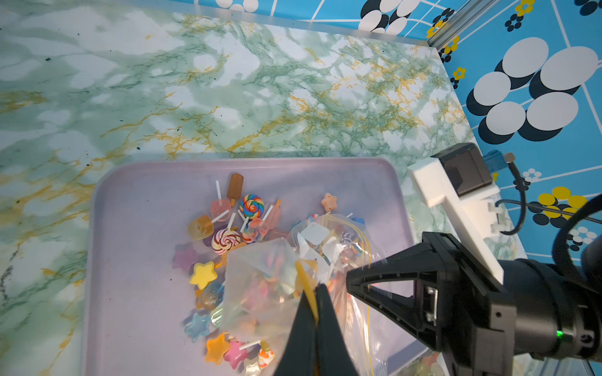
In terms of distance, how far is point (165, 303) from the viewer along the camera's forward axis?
0.197 meters

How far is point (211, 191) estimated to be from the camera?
238 millimetres

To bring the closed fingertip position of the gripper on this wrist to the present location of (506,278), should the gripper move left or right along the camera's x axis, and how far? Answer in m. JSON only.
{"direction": "right", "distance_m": 0.144}

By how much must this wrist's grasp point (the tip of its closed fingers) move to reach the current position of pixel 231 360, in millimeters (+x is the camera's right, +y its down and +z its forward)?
(-79, 119, 112)

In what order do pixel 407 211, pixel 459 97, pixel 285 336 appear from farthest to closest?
pixel 459 97 > pixel 407 211 > pixel 285 336

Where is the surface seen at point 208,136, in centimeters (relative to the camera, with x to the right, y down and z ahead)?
(-12.5, -4.6, 25.5)

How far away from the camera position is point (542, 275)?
0.503ft

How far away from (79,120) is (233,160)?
145mm

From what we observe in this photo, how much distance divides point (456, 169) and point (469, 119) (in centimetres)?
59.6

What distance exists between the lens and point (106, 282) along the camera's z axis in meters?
0.183

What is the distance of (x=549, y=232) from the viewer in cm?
51.5

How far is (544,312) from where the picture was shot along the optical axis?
14.0cm

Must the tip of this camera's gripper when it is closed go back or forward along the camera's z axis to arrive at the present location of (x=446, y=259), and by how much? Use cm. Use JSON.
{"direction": "forward", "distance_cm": 6.7}

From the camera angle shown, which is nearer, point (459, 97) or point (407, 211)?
point (407, 211)

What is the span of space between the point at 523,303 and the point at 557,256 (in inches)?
2.01

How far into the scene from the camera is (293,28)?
383mm

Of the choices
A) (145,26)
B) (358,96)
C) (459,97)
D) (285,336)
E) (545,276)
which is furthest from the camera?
(459,97)

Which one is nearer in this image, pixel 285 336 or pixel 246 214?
pixel 285 336

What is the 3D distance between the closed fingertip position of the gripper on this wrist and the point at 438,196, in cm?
11.8

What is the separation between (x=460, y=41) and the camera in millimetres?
590

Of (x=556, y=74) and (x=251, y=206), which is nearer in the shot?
(x=251, y=206)

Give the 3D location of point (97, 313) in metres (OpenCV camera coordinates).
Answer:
(-0.179, 0.107, 0.177)

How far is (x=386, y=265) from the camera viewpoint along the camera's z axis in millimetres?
184

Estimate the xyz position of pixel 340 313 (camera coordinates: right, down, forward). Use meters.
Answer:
(0.033, 0.144, 0.237)

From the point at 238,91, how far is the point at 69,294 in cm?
25.1

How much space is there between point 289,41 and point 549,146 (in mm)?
622

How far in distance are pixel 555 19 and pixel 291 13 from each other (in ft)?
1.830
